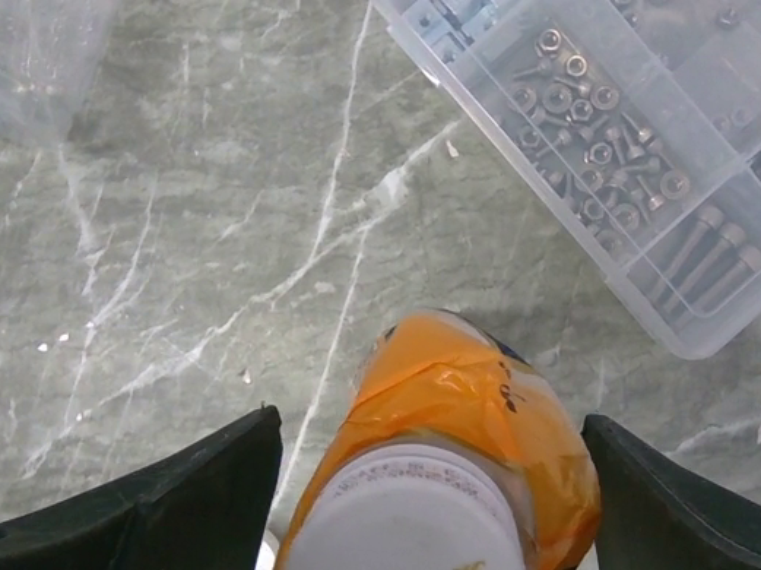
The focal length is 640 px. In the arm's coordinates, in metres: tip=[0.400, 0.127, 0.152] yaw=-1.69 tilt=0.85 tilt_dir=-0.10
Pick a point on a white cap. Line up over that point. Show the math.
White cap: pixel (403, 556)
Going straight down, the gripper lands at: (428, 427)
Gap right in the picture ≈ 0.000 m
Gap up in the picture ≈ -0.011 m
Picture right, in the arm's axes = (cos(yaw), sin(yaw)) = (cos(-1.69), sin(-1.69)) = (-0.119, -0.993)
Picture up, in the arm's axes = (-sin(yaw), cos(yaw)) = (0.993, -0.119)
Move = gap right × picture right + gap up × picture up = 0.000 × (-0.119, -0.993) + (-0.011) × (0.993, -0.119) = (-0.011, 0.001) m
New position = tip + move = (0.400, 0.127) + (-0.011, 0.001) = (0.389, 0.128) m
Length of the move = √((-0.011)² + 0.001²) = 0.011 m
Already lined up (within 0.02 m)? 0.011 < 0.02, so yes
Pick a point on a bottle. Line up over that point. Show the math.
Bottle: pixel (438, 540)
Going straight down, the gripper lands at: (428, 427)
Gap right in the picture ≈ 0.005 m
Gap up in the picture ≈ -0.009 m
Picture right, in the arm's axes = (cos(yaw), sin(yaw)) = (cos(-1.69), sin(-1.69)) = (-0.119, -0.993)
Picture up, in the arm's axes = (-sin(yaw), cos(yaw)) = (0.993, -0.119)
Move = gap right × picture right + gap up × picture up = 0.005 × (-0.119, -0.993) + (-0.009) × (0.993, -0.119) = (-0.010, -0.004) m
New position = tip + move = (0.400, 0.127) + (-0.010, -0.004) = (0.390, 0.123) m
Length of the move = √((-0.010)² + (-0.004)²) = 0.011 m
Already lined up (within 0.02 m)? 0.011 < 0.02, so yes
